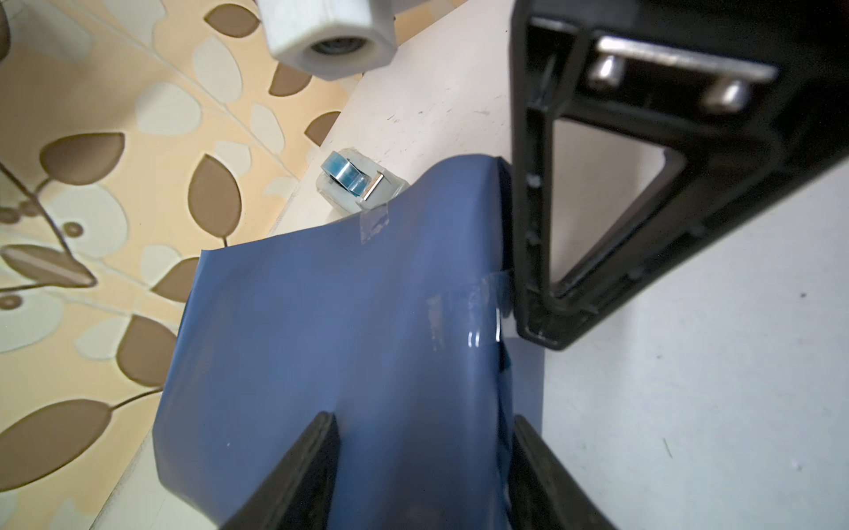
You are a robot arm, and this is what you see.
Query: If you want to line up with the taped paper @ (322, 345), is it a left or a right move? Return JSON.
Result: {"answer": "left"}
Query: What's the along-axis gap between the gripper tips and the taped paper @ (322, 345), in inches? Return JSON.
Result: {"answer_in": 1.4}
